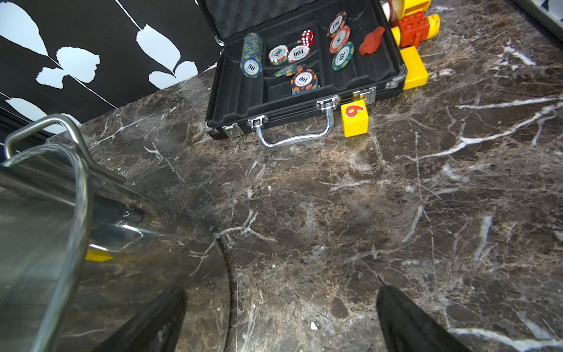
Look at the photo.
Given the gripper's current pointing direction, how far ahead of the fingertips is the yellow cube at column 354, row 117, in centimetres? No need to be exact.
18
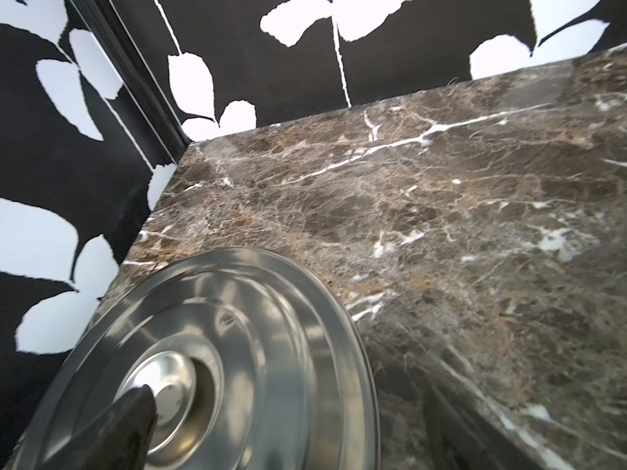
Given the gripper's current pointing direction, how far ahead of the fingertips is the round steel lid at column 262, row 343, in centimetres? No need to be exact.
9
